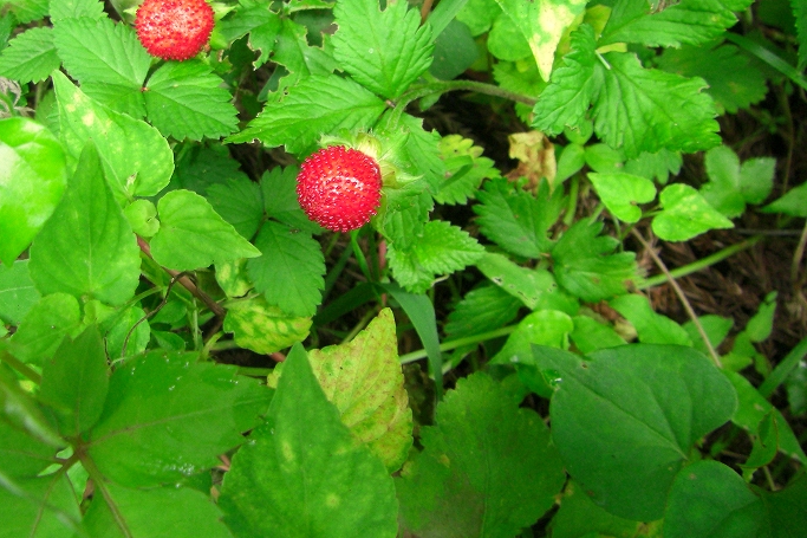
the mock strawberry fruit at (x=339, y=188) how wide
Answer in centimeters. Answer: Measured across, the mock strawberry fruit at (x=339, y=188) comes to 1.3 cm.
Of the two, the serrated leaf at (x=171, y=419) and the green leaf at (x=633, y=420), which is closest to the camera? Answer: Out of the serrated leaf at (x=171, y=419) and the green leaf at (x=633, y=420), closest to the camera is the serrated leaf.
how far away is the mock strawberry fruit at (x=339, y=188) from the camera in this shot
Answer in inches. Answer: The mock strawberry fruit at (x=339, y=188) appears at a camera distance of 4.7 in.
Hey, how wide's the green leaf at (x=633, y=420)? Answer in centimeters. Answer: The width of the green leaf at (x=633, y=420) is 2.8 cm.
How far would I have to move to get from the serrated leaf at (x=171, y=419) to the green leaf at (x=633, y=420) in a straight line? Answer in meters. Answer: Measured point to point, the serrated leaf at (x=171, y=419) and the green leaf at (x=633, y=420) are 0.077 m apart.
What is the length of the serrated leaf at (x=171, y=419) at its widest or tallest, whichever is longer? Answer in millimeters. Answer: In real life, the serrated leaf at (x=171, y=419) is about 23 mm long.
